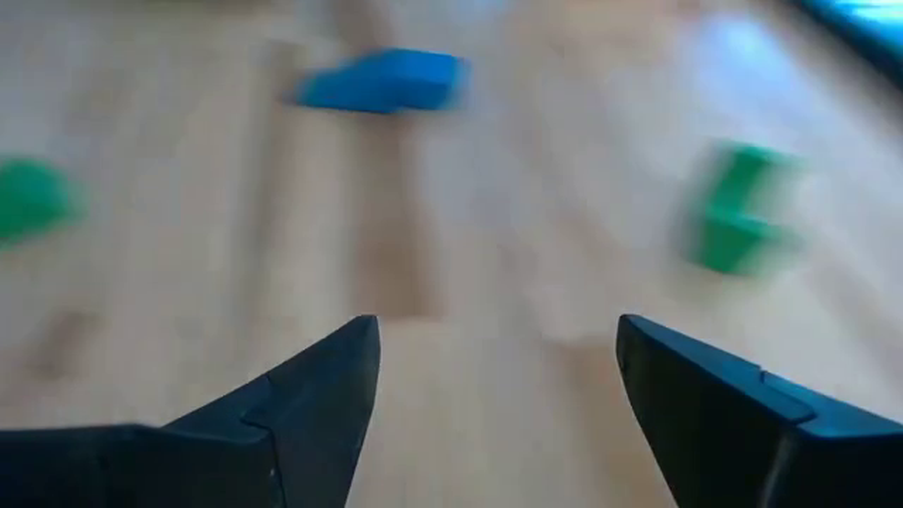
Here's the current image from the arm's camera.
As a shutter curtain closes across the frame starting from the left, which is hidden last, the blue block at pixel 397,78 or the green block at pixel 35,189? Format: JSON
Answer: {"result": "the blue block"}
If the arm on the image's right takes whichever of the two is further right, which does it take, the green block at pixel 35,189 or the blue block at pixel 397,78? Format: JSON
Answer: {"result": "the blue block"}
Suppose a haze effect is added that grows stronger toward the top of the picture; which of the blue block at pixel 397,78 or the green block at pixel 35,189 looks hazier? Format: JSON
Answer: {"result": "the blue block"}
